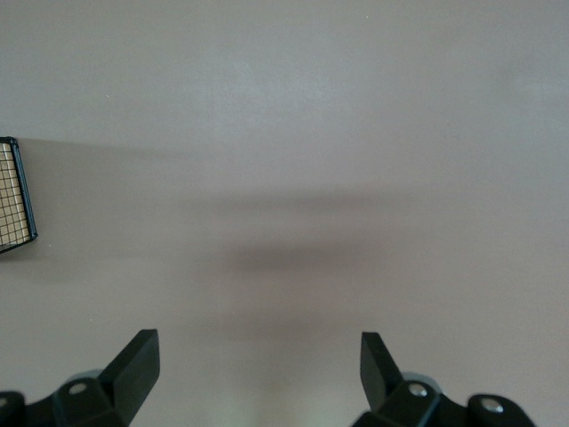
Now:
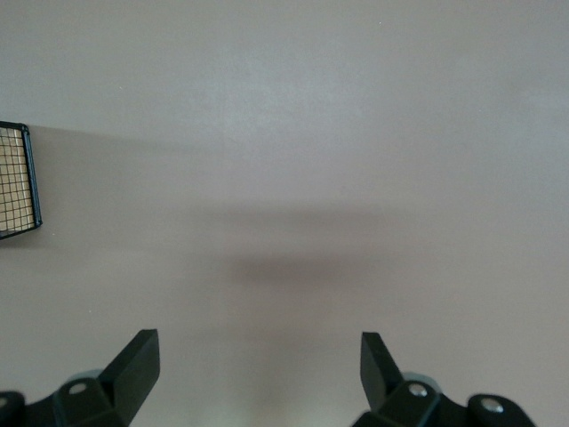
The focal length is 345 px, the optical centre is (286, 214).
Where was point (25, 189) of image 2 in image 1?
[18, 203]
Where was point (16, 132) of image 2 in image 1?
[5, 146]
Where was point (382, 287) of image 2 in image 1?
[380, 282]
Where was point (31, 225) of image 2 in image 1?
[27, 238]
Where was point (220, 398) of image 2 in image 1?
[226, 397]
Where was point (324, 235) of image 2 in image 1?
[320, 234]
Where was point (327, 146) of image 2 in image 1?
[319, 145]
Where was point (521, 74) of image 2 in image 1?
[512, 62]
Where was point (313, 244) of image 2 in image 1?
[309, 243]
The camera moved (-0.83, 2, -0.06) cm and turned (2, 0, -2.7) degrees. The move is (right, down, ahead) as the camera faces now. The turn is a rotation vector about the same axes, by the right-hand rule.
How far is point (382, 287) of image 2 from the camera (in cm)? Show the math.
In image 1: (380, 282)
Lens distortion: small
With the camera's turn undone = (380, 282) rotated by (-2, 0, 2.7) degrees = (377, 299)
Parallax in y = 299 - 287 = 12 px
Pixels from centre = 299 - 214 = 85 px
Depth = (focal length × move down - pixels from centre × move ahead) / parallax = (345 × 2 - 85 × (-0.06)) / 12 = (690 - (-5.1)) / 12 = 695.1 / 12 = 57.9 cm
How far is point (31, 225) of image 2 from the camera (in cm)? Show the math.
In image 1: (27, 238)
Lens distortion: small
With the camera's turn undone = (27, 238) rotated by (-2, 0, 2.7) degrees = (25, 238)
Parallax in y = 238 - 225 = 13 px
Pixels from centre = 238 - 214 = 24 px
Depth = (focal length × move down - pixels from centre × move ahead) / parallax = (345 × 2 - 24 × (-0.06)) / 13 = (690 - (-1.44)) / 13 = 691.44 / 13 = 53.2 cm
